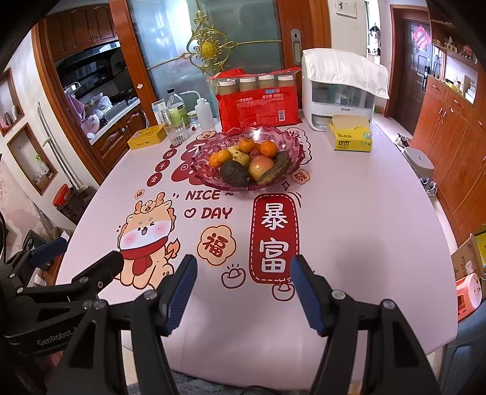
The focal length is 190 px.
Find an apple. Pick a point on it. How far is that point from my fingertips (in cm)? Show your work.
Where the fingertips would meet: pixel (245, 260), depth ≈ 12.9 cm
Apple: pixel (260, 163), depth ≈ 40.9 cm
Forward = object depth − fingertip depth = 40.9 − 12.9 = 28.0 cm
Right of the fingertips ≈ 3.7 cm
Down from the fingertips ≈ -13.9 cm
Total distance = √(forward² + right² + down²) = √(28.0² + 3.7² + (-13.9)²) = 31.5 cm
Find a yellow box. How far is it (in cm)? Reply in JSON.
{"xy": [350, 133], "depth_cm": 46.7}
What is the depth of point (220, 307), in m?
0.288
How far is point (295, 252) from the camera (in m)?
0.332
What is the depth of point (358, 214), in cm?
35.9
